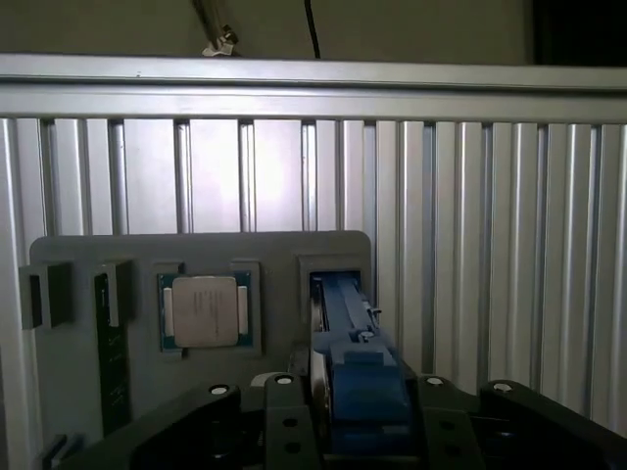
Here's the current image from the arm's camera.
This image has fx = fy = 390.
- How far from the camera would you say the disk located at x=356, y=377 is (centimeters)? Roughly is fine.
- Maybe 11 centimeters.
- How far from the camera would you say the spot at pixel x=271, y=269 is (centimeters)? Roughly is fine.
- Maybe 24 centimeters.
- How far from the camera would you say the spot at pixel x=412, y=30 is (centimeters)? Roughly is fine.
- Maybe 92 centimeters.
- How far from the camera would you say the spot at pixel x=234, y=232 is (centimeters)? Roughly is fine.
- Maybe 24 centimeters.
